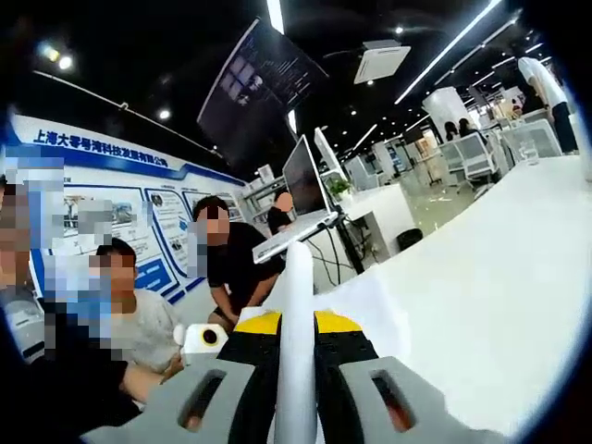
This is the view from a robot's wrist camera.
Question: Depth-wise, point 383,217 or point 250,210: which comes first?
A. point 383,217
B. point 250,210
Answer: A. point 383,217

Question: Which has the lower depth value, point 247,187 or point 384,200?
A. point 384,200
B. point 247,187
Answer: A. point 384,200

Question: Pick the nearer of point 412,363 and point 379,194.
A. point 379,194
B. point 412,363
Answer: B. point 412,363

